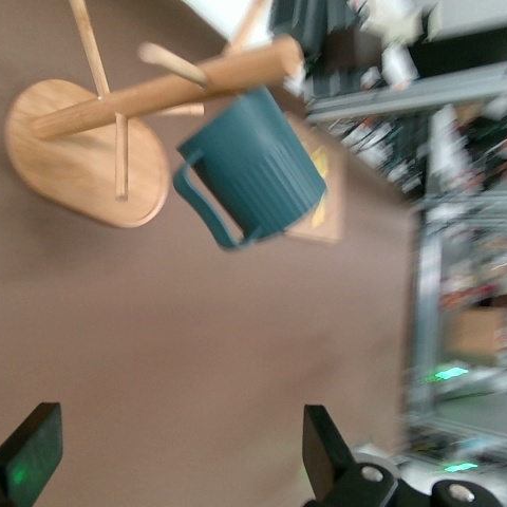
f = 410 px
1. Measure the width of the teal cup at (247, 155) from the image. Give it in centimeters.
8.9 centimeters.
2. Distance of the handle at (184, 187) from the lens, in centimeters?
29.0 centimeters.
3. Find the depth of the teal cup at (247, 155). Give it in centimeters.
28.1 centimeters.
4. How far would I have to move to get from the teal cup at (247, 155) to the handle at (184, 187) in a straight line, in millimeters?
49 millimeters.
